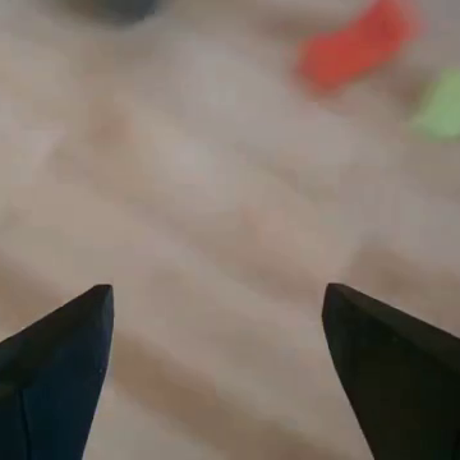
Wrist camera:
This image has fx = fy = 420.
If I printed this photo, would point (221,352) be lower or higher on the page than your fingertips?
Point (221,352) is lower in the photo.

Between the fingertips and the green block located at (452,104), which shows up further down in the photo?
The fingertips are further down in the photo.

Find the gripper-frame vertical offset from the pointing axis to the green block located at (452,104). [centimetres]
Move 4.1 centimetres up.

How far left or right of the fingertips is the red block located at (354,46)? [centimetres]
Close to 10.0 centimetres to the right.

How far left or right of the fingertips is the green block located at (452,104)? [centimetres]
Close to 16.7 centimetres to the right.

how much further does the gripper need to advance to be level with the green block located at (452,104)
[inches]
7.4 inches ahead.

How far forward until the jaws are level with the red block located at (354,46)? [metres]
Around 0.194 metres forward.

